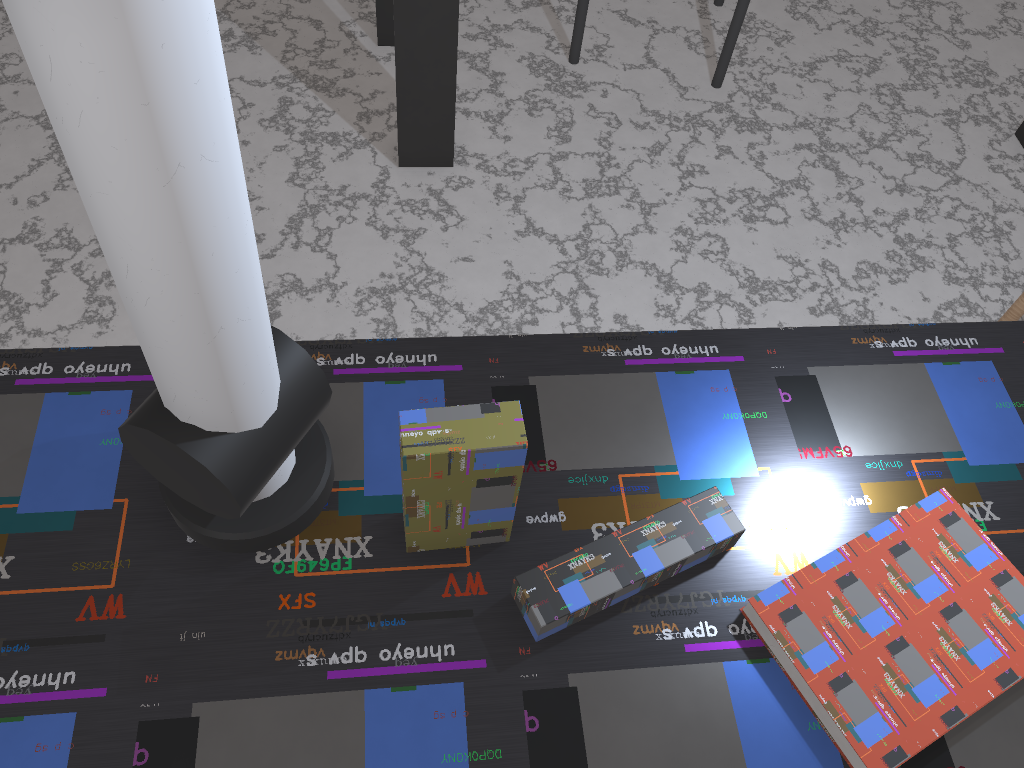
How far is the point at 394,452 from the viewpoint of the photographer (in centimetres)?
79.1

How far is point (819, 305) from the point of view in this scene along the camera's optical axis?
186.0 cm

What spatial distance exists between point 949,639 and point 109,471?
72.7 cm

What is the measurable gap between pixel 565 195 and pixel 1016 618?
1441mm

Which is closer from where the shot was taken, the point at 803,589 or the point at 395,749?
the point at 395,749

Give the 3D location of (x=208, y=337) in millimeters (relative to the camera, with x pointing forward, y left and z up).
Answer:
(522, 184, 28)

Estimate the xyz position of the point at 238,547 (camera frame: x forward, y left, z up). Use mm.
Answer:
(711, 225, -135)

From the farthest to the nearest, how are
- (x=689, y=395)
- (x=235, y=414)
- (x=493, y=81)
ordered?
(x=493, y=81), (x=689, y=395), (x=235, y=414)

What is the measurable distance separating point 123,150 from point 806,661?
1.982 feet

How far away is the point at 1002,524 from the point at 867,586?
6.94 inches

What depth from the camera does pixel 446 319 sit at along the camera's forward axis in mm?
1753

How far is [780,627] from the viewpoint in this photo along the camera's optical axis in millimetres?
703

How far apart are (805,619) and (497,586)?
0.837 feet

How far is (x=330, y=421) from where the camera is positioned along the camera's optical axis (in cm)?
80.3

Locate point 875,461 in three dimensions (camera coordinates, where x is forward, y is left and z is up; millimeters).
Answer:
(829, -350, -75)

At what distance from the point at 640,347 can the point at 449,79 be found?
112.9 cm

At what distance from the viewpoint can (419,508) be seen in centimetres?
67.0

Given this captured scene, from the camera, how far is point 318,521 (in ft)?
2.45

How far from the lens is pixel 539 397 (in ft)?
2.75

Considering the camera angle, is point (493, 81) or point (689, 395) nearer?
point (689, 395)

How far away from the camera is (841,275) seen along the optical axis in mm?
1915

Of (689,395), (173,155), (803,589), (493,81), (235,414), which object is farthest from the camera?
(493,81)

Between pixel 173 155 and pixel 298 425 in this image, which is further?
pixel 298 425
